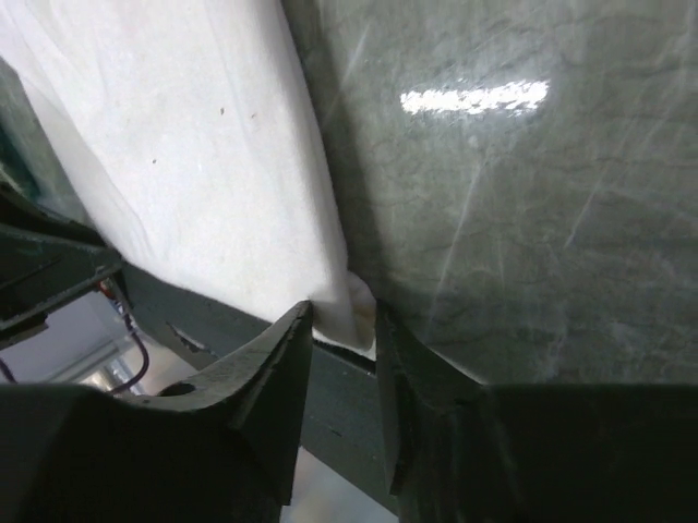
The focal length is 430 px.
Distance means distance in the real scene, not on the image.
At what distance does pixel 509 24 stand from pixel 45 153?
1.355 feet

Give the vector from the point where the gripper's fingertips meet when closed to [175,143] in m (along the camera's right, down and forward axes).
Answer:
(-0.073, -0.068, 0.034)

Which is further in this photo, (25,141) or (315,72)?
(25,141)

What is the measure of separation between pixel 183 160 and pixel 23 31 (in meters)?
0.140

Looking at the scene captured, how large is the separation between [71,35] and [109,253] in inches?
5.66

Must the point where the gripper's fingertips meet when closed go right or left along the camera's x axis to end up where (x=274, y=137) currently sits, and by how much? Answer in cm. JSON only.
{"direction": "left", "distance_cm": 2.0}

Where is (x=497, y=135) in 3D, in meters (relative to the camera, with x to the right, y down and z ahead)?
(0.028, -0.025, 0.087)

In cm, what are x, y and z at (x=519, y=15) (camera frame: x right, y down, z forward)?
(2.8, -4.1, 7.2)

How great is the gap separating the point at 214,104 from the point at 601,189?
123 millimetres

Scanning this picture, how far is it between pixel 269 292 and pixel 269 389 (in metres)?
0.102

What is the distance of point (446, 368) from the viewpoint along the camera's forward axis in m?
0.089

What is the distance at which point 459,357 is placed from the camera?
5.32 inches

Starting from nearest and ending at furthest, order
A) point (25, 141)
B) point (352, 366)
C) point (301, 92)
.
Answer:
point (301, 92) → point (352, 366) → point (25, 141)

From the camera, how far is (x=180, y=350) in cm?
39.7

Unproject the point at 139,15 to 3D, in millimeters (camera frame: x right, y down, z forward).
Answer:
(-76, -85, 148)

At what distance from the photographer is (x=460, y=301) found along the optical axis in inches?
4.75

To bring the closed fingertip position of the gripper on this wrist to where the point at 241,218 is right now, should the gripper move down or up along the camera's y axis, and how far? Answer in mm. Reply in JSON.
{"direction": "up", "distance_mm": 35}

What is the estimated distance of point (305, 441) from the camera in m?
0.284

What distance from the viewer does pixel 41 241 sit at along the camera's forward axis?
0.919 ft

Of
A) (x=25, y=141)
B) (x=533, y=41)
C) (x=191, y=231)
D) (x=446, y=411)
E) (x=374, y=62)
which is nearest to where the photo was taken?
(x=446, y=411)

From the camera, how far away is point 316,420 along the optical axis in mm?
249

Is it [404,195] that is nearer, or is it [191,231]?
[404,195]

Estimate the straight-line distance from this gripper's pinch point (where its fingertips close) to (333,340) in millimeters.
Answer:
22

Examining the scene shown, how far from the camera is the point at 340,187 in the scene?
13.0cm

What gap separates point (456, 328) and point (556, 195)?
0.182 ft

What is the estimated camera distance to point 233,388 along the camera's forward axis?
0.076 meters

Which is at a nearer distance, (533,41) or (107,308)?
(533,41)
